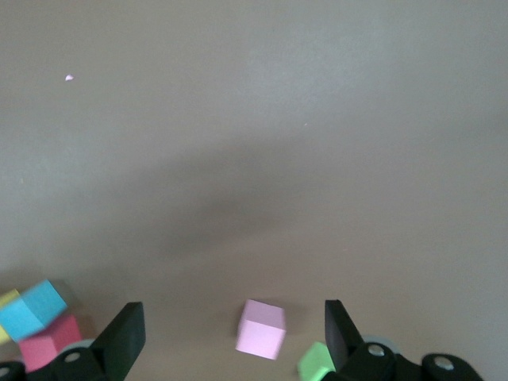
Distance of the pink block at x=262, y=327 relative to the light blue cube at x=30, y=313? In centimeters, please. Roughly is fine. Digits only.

36

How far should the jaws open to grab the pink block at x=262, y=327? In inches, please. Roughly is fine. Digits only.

3

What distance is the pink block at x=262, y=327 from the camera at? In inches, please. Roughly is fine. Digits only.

19

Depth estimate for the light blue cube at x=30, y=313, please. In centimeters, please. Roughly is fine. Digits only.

47

